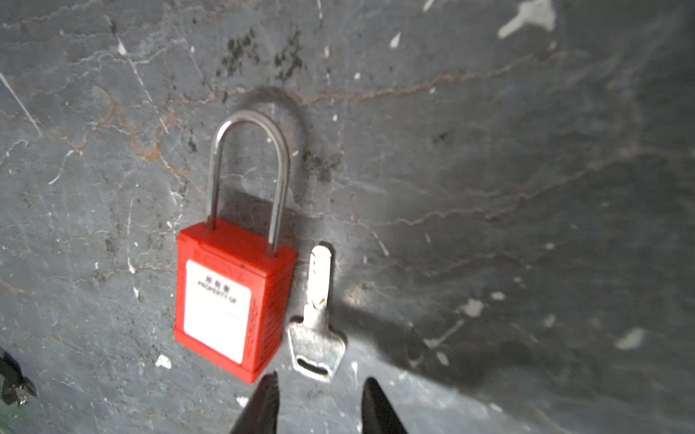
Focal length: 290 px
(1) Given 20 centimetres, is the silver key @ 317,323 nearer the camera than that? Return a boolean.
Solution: true
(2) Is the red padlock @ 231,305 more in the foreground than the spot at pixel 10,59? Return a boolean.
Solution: true
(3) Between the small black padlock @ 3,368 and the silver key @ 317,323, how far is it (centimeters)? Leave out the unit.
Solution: 28.6
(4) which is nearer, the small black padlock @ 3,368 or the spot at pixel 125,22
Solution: spot at pixel 125,22
